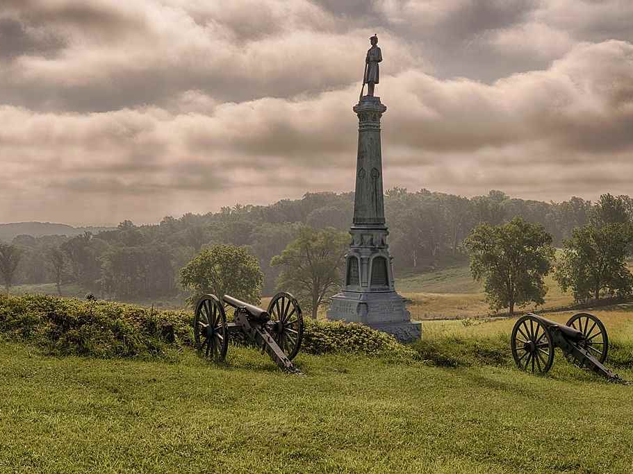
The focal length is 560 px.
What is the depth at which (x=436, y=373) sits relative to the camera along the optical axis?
1387 cm

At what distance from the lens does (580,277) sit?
46394 mm

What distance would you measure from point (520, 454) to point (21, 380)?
28.2ft

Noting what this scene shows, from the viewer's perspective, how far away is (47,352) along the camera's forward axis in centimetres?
1197

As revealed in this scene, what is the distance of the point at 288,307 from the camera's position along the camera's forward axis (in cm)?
1353

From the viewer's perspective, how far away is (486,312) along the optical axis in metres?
52.2

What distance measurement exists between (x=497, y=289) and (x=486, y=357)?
30.6 meters

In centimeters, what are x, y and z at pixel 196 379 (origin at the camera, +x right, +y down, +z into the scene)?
(-235, 280, 1093)

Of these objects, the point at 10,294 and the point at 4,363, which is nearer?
the point at 4,363

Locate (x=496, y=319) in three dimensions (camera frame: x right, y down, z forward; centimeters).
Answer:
(1169, 537, 3599)

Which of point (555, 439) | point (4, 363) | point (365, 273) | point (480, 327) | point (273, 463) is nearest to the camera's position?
point (273, 463)

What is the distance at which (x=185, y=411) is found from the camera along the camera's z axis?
30.3 ft

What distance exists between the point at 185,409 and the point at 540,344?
1021 centimetres

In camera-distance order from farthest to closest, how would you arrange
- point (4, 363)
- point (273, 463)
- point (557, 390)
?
point (557, 390)
point (4, 363)
point (273, 463)

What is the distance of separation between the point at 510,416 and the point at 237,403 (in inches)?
198

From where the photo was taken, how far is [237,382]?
36.2 feet

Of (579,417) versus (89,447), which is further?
(579,417)

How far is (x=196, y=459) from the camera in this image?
7586 mm

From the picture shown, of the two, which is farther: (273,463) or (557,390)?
(557,390)

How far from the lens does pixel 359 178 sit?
73.0 feet

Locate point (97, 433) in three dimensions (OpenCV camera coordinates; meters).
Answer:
(-3.18, 2.86, 8.12)

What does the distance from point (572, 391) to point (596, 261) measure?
38.1 metres

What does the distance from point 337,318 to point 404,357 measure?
7043 mm
